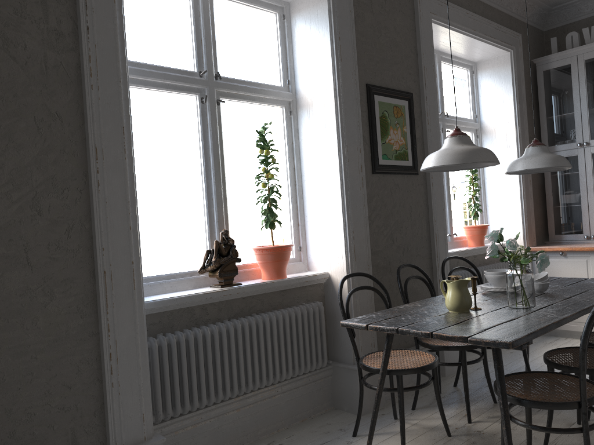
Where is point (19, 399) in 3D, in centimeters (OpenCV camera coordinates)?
(-116, 69, 199)

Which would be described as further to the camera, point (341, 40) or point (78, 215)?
point (341, 40)

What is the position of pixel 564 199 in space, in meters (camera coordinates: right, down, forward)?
(2.46, -0.24, 5.14)

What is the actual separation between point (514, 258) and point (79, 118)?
2150 millimetres

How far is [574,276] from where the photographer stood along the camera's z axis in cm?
467

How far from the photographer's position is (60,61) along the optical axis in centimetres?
216

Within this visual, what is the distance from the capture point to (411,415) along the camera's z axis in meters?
3.19

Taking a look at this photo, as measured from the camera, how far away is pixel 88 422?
216cm

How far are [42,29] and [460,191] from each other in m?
10.5

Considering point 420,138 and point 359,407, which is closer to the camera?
point 359,407

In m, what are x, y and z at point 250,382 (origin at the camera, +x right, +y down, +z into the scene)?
(-0.38, 0.89, 2.86)

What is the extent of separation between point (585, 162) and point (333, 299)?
3.33 metres

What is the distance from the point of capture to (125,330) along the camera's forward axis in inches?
89.0

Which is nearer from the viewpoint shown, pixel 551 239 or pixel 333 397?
pixel 333 397

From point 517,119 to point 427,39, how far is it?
1554 mm

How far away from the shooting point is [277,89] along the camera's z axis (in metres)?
3.48

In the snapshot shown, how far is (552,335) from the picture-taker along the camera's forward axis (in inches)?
193

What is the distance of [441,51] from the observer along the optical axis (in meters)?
4.84

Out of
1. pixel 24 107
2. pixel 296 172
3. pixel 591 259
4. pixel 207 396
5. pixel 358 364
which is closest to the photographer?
pixel 24 107

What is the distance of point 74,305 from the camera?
2.15 m

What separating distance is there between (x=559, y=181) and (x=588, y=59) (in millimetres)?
1184

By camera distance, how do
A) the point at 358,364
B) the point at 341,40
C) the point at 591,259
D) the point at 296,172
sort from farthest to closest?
1. the point at 591,259
2. the point at 296,172
3. the point at 341,40
4. the point at 358,364

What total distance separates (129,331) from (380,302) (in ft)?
5.77
